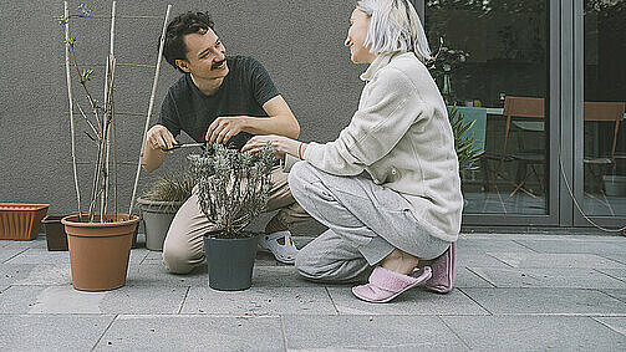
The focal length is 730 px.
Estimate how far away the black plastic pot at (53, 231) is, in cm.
349.0
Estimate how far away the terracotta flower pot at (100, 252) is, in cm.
262.5
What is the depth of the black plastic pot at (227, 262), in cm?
265.2
